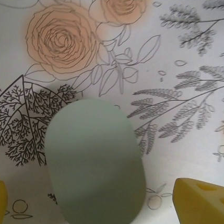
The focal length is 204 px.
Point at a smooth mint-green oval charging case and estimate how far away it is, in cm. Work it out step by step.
Location: (95, 166)
Endpoints: (50, 177), (141, 156)
Size in the image = sqrt((141 - 50)^2 + (177 - 156)^2) = 93 px
Physical size ≈ 4.0 cm
Depth = focal length * physical size / size in the image = 204 * 4.0 / 93 = 8.8 cm
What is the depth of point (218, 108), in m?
0.122
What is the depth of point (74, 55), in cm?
11.0
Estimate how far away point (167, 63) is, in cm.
11.8
